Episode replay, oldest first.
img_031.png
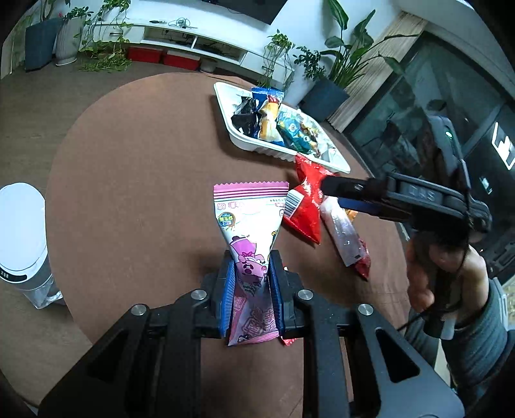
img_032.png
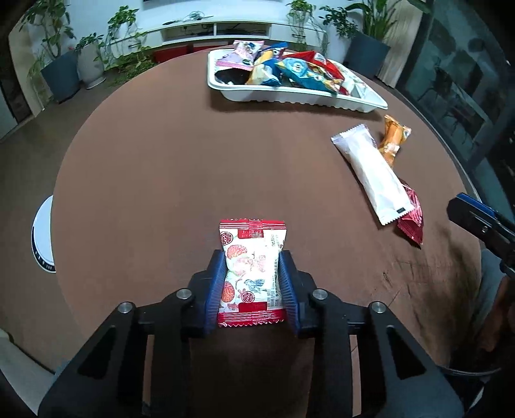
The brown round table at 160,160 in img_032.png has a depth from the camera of 18 centimeters.
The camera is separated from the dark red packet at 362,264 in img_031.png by 25 centimeters.
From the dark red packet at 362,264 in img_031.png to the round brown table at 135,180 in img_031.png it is 31 centimeters.
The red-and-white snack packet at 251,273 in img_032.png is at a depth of 11 centimeters.
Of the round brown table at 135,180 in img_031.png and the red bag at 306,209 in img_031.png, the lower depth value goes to the round brown table.
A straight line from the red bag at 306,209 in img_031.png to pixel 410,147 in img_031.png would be 287 centimeters long.
